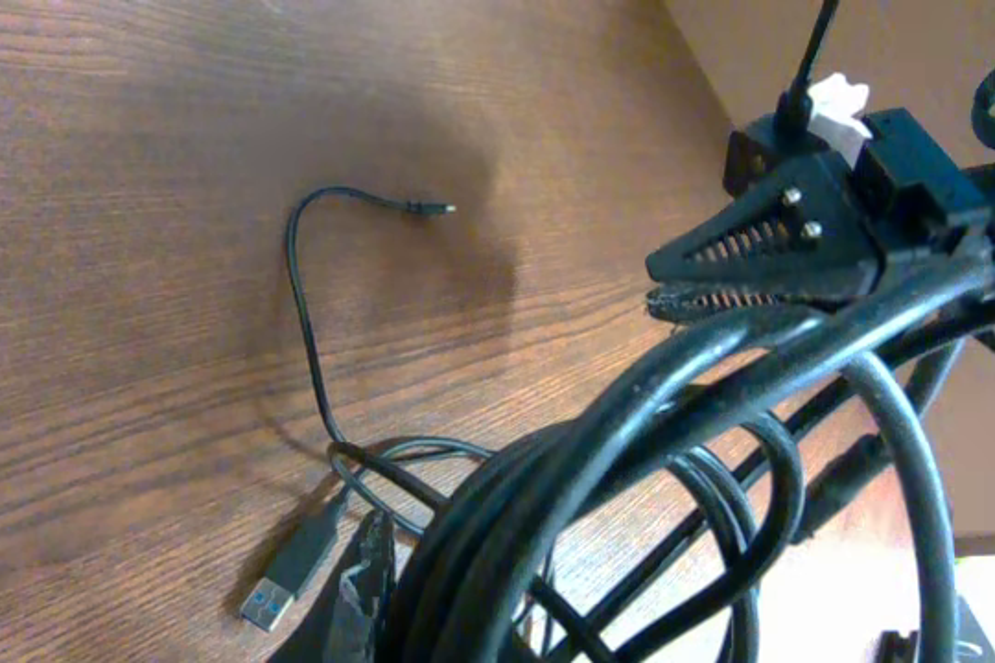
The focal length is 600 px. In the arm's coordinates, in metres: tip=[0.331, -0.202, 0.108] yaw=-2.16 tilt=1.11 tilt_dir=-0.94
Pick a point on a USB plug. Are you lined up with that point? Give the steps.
USB plug: pixel (277, 593)
Going straight down, the gripper lands at: (191, 610)
Error right in the image ≈ 0.025 m
Error up in the image ≈ 0.007 m
Image right, in the arm's axes = (cos(yaw), sin(yaw)) = (cos(-2.16), sin(-2.16)) = (-0.556, -0.831)
Image up, in the arm's axes = (-sin(yaw), cos(yaw)) = (0.831, -0.556)
Move = error right * image right + error up * image up = 0.025 * (-0.556, -0.831) + 0.007 * (0.831, -0.556) = (-0.008, -0.025) m
Goal = tip + move = (0.331, -0.202) + (-0.008, -0.025) = (0.323, -0.227) m
Distance to move = sqrt((-0.008)^2 + (-0.025)^2) = 0.026 m
Lined up (within 0.02 m)? 0.026 >= 0.02, so no
